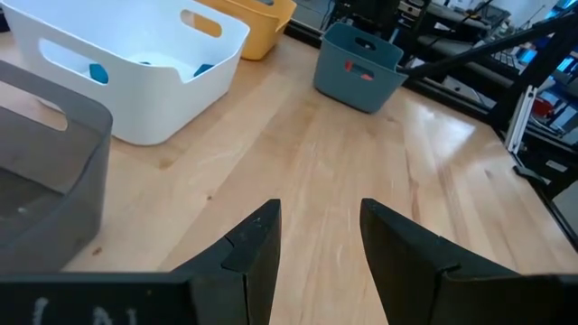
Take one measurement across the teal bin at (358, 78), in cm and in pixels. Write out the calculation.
Actual size ≈ 12.8 cm
Edges: (319, 51), (398, 86)
Size in pixels = sqrt((398 - 319)^2 + (86 - 51)^2) = 86 px
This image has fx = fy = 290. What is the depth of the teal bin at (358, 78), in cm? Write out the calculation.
Distance = focal length * actual size / size in pixels = 290 * 12.8 / 86 = 43.2 cm
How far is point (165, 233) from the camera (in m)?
0.20
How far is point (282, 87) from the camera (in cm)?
44.7
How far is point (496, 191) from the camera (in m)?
0.42
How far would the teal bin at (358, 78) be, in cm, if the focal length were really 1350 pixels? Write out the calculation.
Distance = focal length * actual size / size in pixels = 1350 * 12.8 / 86 = 200.9 cm
